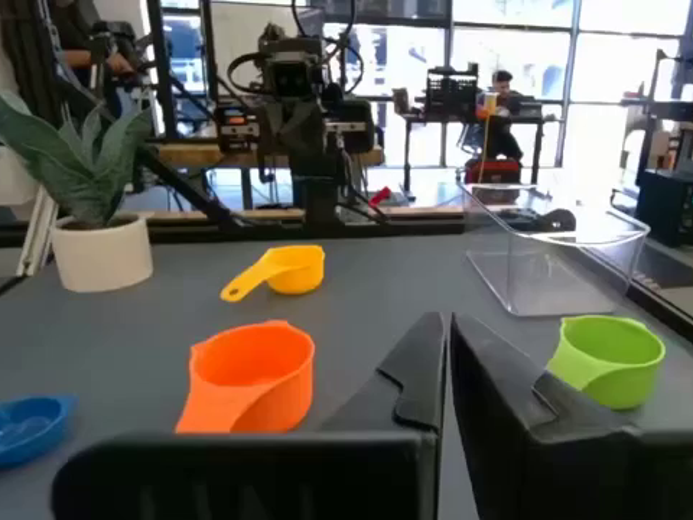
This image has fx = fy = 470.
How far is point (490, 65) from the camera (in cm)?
439.1
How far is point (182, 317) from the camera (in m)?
0.526
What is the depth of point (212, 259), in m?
0.684
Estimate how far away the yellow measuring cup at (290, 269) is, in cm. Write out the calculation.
Actual size ≈ 10.5 cm
Edge pixels: (237, 276), (324, 266)
Size in the image = sqrt((324 - 237)^2 + (276 - 266)^2) = 88 px
Distance from the camera = focal length * actual size / size in the image = 470 * 10.5 / 88 = 56.1 cm
